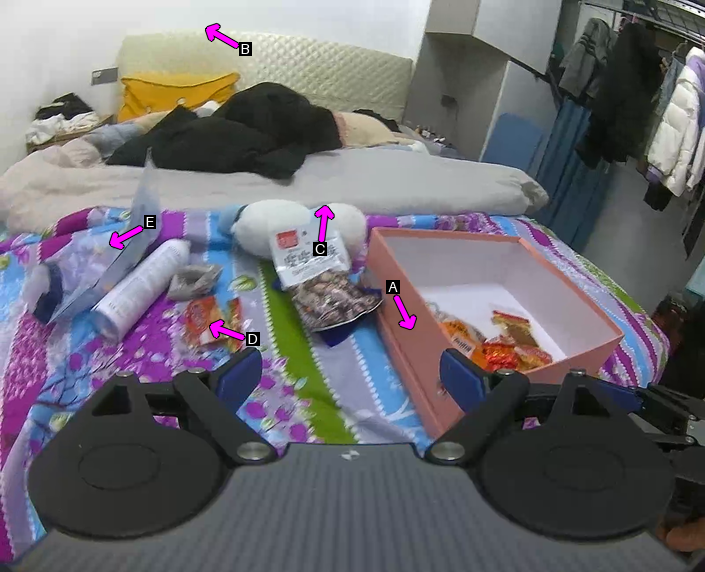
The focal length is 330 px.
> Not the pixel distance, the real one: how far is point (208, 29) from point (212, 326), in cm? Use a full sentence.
The actual distance between point (208, 29) and point (212, 326) is close to 183.6 cm.
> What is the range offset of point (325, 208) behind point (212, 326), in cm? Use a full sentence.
The depth gap between point (212, 326) and the farther point (325, 208) is 16.2 cm.
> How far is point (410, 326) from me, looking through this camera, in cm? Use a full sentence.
Point (410, 326) sits 39.6 cm from the camera.
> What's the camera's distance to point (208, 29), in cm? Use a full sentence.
The image puts point (208, 29) at a depth of 133.8 cm.
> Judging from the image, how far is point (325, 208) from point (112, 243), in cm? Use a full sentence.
distance from point (325, 208) to point (112, 243) is roughly 37.3 cm
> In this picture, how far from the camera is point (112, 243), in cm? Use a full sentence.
Relative to the camera, point (112, 243) sits at a depth of 41.8 cm.
